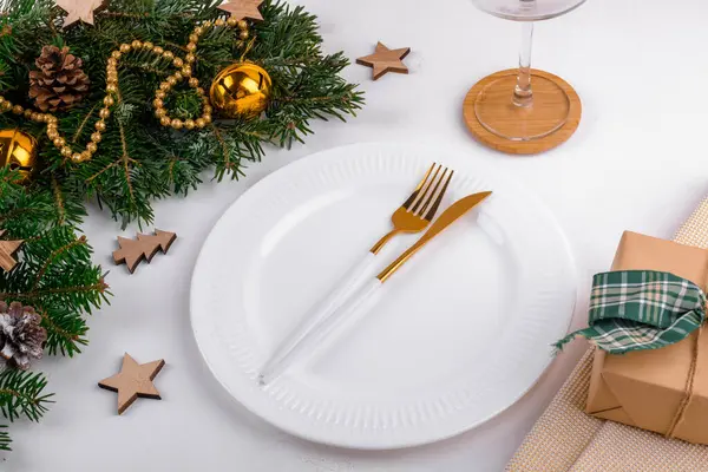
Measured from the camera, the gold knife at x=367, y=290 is 0.894m away.
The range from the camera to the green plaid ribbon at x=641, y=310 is 0.787m.
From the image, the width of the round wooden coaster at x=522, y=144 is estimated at 0.091m.
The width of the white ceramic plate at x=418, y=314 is 0.274m.
